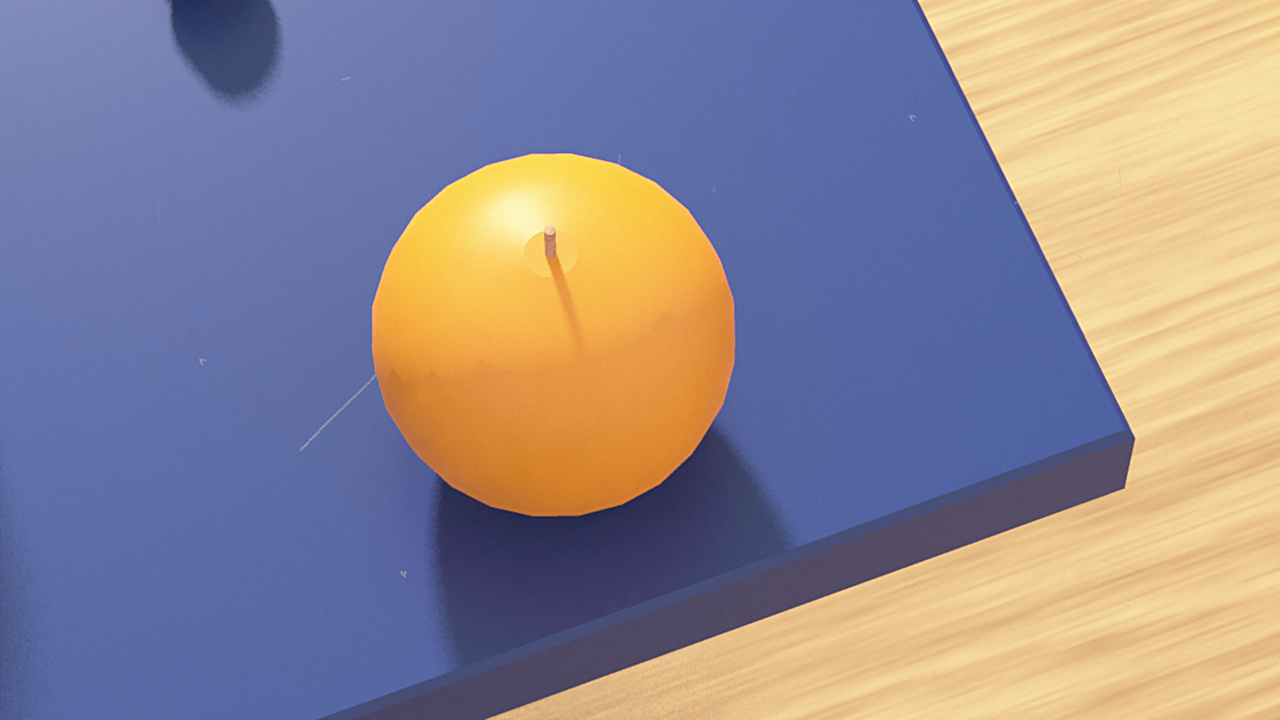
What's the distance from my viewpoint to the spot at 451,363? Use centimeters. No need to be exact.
94cm
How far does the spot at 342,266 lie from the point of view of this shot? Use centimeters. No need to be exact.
103cm
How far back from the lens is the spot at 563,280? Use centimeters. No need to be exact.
94cm
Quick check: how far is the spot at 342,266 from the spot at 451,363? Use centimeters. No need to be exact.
9cm
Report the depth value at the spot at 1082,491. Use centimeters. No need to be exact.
102cm
